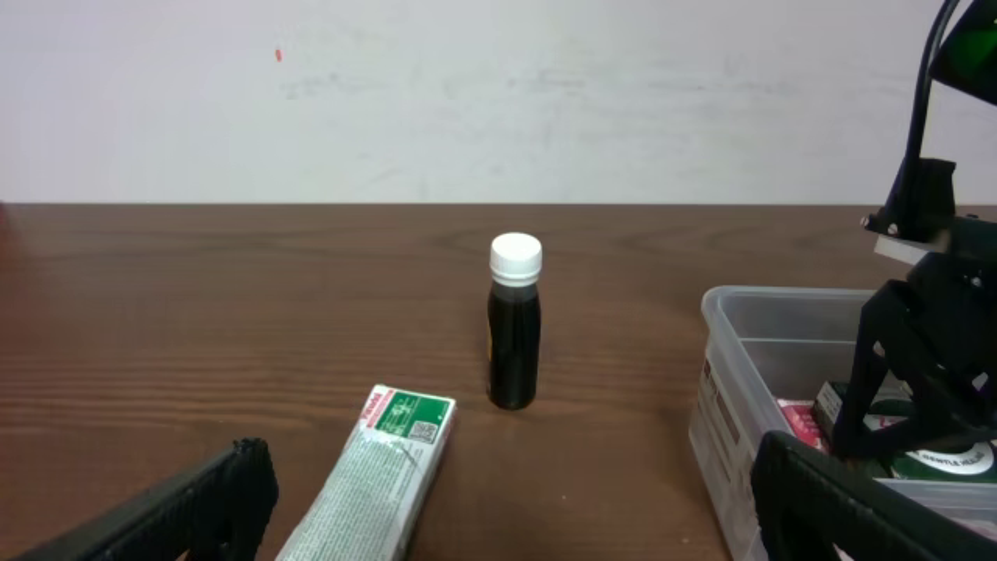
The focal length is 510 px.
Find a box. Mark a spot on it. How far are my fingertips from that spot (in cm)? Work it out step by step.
Where the fingertips would meet: at (500, 462), depth ≈ 9.5 cm
Box: at (359, 522), depth ≈ 23.1 cm
Ahead = object depth - fingertip depth = 23.1 - 9.5 = 13.6 cm
Right of the fingertips ≈ -6.6 cm
Down from the fingertips ≈ 7.6 cm
Total distance = sqrt(ahead^2 + right^2 + down^2) = sqrt(13.6^2 + (-6.6)^2 + 7.6^2) = 16.9 cm
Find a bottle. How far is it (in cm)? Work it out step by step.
Pixel: (517, 251)
Edge pixels: (487, 320), (539, 321)
Size in pixels = sqrt((539 - 487)^2 + (321 - 320)^2) = 52 px
True size ≈ 3.1 cm
Depth = focal length * true size / size in pixels = 510 * 3.1 / 52 = 30.4 cm
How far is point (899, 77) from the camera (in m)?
0.565
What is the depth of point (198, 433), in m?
0.311
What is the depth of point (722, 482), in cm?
26.4
